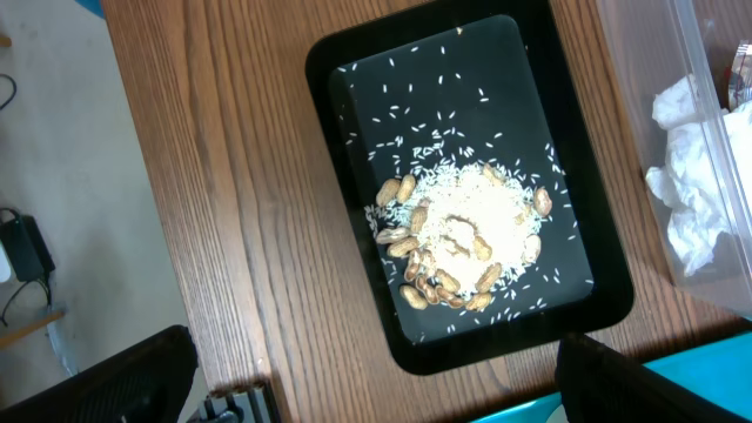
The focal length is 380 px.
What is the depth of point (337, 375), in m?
0.34
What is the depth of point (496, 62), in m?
0.32
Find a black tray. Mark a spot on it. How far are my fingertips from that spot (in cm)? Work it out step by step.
Where the fingertips would meet: at (373, 347), depth ≈ 9.5 cm
Black tray: at (431, 347), depth ≈ 32.7 cm
Ahead = object depth − fingertip depth = 32.7 − 9.5 = 23.2 cm
Right of the fingertips ≈ 4.8 cm
Down from the fingertips ≈ 8.2 cm
Distance = √(ahead² + right² + down²) = √(23.2² + 4.8² + 8.2²) = 25.1 cm
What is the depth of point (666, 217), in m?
0.30
